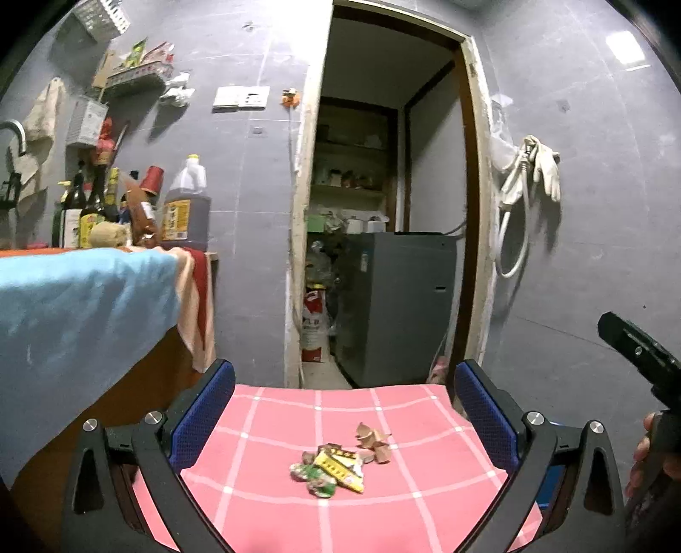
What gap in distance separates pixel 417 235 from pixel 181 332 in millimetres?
1093

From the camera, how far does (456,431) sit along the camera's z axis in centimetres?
32.7

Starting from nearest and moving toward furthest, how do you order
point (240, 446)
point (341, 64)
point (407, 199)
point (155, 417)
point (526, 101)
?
point (155, 417), point (240, 446), point (526, 101), point (341, 64), point (407, 199)

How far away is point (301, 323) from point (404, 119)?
2033 millimetres

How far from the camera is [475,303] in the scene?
954 millimetres

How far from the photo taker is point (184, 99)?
550mm

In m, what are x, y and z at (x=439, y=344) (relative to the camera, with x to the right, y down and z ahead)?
(0.527, 0.314, 1.332)

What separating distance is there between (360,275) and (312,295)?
0.504 meters

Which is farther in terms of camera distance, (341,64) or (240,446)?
(341,64)

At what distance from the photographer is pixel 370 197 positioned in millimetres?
2072

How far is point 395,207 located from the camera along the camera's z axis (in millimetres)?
2023

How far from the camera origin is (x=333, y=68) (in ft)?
4.677

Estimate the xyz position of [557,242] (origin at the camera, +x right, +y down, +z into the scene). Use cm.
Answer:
(75.1, -15.5, 67.0)

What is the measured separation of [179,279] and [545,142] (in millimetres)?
1209

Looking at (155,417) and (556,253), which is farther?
(556,253)

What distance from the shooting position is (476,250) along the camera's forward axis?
94.9 centimetres

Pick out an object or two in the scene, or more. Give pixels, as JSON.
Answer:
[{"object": "pink worktop", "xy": [426, 511]}]

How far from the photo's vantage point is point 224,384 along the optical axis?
0.311ft
